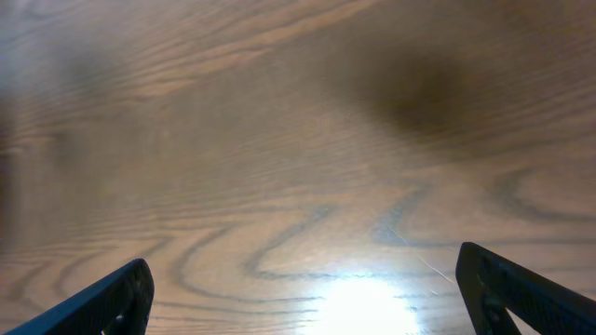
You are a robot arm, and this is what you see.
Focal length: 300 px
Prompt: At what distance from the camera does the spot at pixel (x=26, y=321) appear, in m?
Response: Close to 0.425 metres.

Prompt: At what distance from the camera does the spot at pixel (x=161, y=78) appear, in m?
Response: Close to 0.384 metres.

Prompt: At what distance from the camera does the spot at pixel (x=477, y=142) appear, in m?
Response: Close to 0.246 metres.

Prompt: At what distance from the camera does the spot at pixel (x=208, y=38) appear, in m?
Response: Close to 0.364 metres.

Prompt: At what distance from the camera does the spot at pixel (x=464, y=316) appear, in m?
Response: Close to 0.086 metres.

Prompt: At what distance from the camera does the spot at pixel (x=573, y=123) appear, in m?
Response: Close to 0.225 metres.

